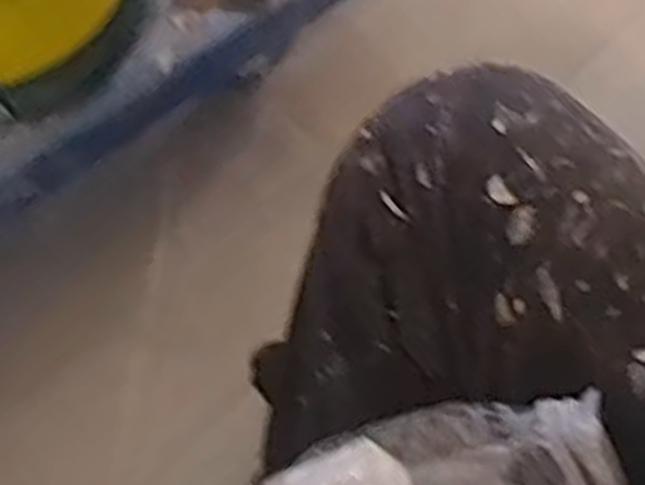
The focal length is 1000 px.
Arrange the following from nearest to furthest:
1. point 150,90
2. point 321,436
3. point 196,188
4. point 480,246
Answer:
point 480,246 < point 321,436 < point 150,90 < point 196,188

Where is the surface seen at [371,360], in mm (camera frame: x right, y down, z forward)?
(24, 56, 491)

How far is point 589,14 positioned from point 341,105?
0.212 metres

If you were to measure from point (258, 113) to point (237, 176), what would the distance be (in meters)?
0.049

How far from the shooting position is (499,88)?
46.8 centimetres

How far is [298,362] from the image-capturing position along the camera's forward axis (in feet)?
1.737

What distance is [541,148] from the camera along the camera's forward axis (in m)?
0.456

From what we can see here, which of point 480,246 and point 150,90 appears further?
point 150,90

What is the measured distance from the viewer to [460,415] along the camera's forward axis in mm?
446

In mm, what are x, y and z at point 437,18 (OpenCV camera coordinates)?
(91, -177, 770)

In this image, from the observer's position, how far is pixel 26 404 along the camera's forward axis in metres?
0.750

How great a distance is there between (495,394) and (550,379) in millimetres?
26

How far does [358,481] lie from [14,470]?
1.171 ft

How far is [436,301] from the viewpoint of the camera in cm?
47.0

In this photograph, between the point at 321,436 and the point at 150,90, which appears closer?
the point at 321,436

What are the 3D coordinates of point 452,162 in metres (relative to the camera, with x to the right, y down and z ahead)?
(0.061, -0.038, 0.460)

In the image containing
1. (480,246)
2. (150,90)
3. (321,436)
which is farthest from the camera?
(150,90)

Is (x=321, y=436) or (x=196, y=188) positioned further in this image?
(x=196, y=188)

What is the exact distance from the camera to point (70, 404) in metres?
0.751

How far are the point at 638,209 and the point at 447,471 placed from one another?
0.150m

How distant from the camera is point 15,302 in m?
0.735

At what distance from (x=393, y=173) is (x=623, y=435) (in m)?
0.157

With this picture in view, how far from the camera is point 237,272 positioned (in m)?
0.740
